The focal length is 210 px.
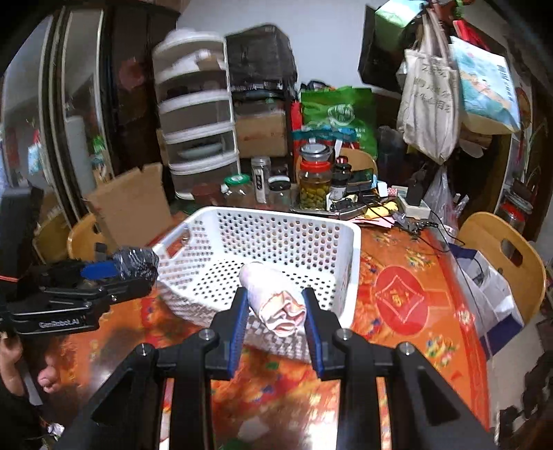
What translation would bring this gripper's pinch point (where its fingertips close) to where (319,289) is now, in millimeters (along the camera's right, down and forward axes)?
(81, 57, 243)

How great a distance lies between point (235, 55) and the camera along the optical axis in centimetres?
72.6

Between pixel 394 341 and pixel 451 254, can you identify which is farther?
pixel 451 254

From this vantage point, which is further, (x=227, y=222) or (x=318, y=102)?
(x=318, y=102)

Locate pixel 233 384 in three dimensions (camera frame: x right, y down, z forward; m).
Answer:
(-0.058, 0.204, 0.243)

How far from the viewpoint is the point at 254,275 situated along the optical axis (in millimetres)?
135

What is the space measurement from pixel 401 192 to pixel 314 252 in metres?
0.473

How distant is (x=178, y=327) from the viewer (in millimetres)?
324

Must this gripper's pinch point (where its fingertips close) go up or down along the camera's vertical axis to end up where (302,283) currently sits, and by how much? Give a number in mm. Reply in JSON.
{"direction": "down", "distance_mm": 46}

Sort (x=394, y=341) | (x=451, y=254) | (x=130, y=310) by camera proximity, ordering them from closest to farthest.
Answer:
1. (x=394, y=341)
2. (x=130, y=310)
3. (x=451, y=254)

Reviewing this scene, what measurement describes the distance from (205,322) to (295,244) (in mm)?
207

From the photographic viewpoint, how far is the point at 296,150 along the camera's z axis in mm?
1011

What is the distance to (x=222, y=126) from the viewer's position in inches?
21.65

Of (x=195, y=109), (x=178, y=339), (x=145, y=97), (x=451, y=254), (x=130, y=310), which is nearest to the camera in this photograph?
(x=178, y=339)

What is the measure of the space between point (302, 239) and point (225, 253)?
18.0 cm

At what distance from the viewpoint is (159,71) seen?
1.368 ft

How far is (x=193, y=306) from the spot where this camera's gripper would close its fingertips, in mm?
182

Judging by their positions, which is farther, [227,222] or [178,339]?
[227,222]

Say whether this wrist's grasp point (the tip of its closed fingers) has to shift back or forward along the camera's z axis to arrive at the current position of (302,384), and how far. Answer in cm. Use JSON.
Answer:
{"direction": "forward", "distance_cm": 10.9}

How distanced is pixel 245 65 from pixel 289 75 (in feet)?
0.706

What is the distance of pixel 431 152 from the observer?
55.4 centimetres

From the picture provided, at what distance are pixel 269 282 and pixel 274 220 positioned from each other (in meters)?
0.265

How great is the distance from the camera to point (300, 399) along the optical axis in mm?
220

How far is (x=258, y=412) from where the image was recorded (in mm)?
208

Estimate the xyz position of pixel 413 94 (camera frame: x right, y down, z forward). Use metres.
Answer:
(0.482, -0.494, 0.489)

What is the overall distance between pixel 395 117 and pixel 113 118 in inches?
57.74

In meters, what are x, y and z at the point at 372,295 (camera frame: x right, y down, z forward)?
(0.180, 0.105, 0.353)
